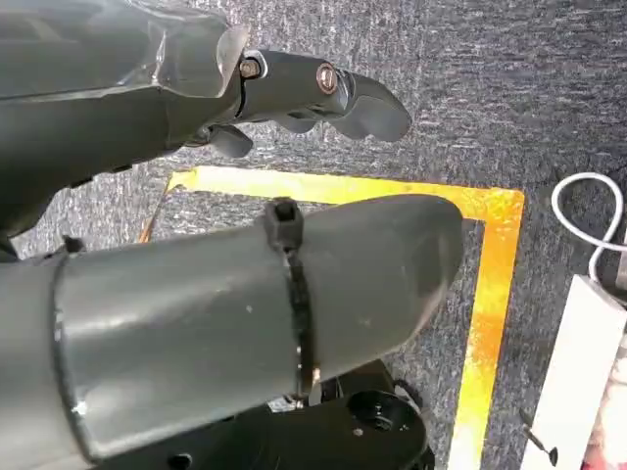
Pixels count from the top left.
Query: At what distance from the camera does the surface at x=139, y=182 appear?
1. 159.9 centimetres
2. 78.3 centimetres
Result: 2.
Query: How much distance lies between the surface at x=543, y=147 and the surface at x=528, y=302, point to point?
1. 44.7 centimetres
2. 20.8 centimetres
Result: 2.
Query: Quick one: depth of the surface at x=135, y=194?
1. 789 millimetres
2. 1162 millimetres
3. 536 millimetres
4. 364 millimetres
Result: 1.
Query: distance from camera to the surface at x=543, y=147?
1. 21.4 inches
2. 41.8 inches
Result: 1.
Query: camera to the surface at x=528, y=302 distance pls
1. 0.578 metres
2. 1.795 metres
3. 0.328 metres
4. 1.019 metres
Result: 1.
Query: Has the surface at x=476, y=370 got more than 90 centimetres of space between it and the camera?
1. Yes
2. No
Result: 2.
